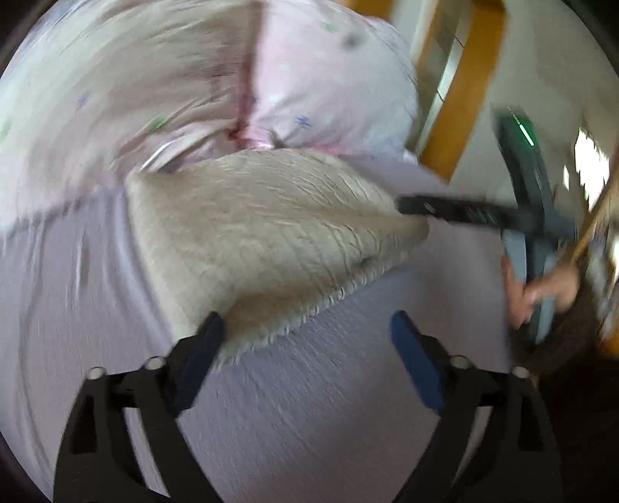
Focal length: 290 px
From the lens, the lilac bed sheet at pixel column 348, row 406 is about 0.147 m away.
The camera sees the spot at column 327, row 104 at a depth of 0.392 m.
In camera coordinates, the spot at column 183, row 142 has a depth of 0.286 m.
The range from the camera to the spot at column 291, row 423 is 0.129 m.
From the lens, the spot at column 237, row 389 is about 0.137 m away.
